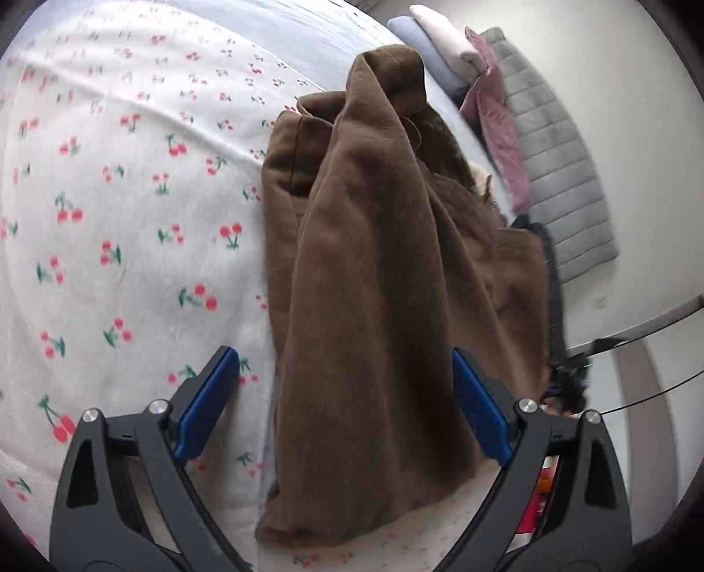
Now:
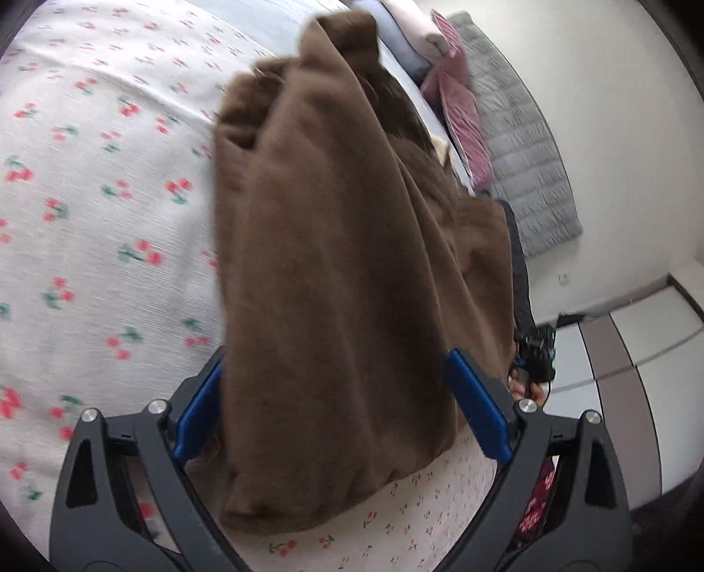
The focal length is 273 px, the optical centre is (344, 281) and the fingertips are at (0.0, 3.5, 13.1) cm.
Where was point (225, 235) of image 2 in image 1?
[275, 284]
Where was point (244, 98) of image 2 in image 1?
[289, 140]
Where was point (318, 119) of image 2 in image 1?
[364, 179]
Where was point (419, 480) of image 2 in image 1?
[439, 507]
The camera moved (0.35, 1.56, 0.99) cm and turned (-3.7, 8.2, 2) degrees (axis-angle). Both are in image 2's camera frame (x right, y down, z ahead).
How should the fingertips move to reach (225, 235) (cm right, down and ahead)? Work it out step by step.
Match in image 1: (275, 284)
Lens distortion: too large to triangulate
Depth by eye: about 12.1 cm
Right of the camera: about -5.7 cm
Down from the camera: about -2.2 cm
From the fingertips = (right, down, depth) - fingertips = (-5.7, -2.2, 12.1) - (0.0, 3.5, 13.1) = (-5.7, -5.7, -1.0) cm
Between the fingers? no
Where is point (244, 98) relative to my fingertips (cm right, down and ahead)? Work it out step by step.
Match in image 1: (289, 140)
Lens distortion: too large to triangulate
Depth by eye: about 14.0 cm
Right of the camera: about -6.5 cm
Down from the camera: about -12.0 cm
From the fingertips = (right, down, depth) - fingertips = (-6.5, -12.0, 14.0) - (0.0, 3.5, 13.1) = (-6.5, -15.5, 0.9) cm
Between the fingers? no
